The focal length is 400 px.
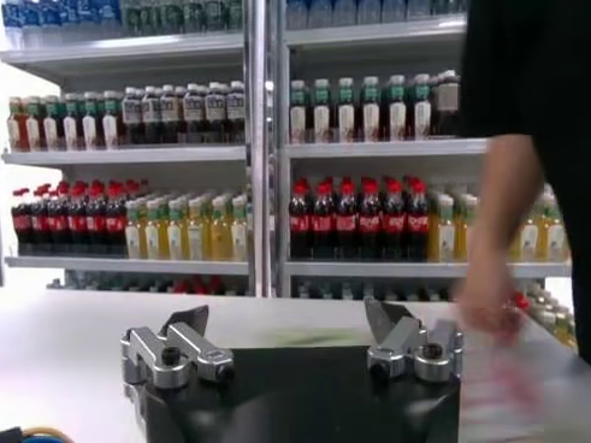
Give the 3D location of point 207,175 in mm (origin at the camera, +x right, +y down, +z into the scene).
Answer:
(-347, -182, 1562)

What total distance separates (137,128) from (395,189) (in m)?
0.856

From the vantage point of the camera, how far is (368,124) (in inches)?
47.92

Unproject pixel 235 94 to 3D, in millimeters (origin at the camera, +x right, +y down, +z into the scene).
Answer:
(-192, -402, 1261)

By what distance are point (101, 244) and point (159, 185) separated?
0.361 metres

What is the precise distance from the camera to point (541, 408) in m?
0.409

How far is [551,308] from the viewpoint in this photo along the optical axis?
120.6 centimetres

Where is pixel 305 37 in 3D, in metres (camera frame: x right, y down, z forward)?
(0.027, -0.542, 1.186)

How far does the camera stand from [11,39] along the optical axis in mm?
1357

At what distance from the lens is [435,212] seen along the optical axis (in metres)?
1.229

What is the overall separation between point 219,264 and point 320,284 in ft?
1.286

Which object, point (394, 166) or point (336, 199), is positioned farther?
point (394, 166)

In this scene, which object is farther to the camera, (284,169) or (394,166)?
(394,166)

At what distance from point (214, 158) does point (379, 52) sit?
0.648 metres

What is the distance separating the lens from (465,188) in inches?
54.88

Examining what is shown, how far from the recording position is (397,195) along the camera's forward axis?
3.986ft

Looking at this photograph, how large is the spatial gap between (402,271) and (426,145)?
37.6cm

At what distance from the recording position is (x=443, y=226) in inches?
46.90

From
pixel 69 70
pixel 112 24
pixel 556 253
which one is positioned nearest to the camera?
pixel 556 253

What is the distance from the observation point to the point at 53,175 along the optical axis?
1.826 metres

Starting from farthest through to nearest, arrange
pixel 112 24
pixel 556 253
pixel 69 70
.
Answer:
pixel 69 70 > pixel 112 24 > pixel 556 253

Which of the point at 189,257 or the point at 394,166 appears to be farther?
the point at 394,166

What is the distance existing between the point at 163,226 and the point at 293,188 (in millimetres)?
452
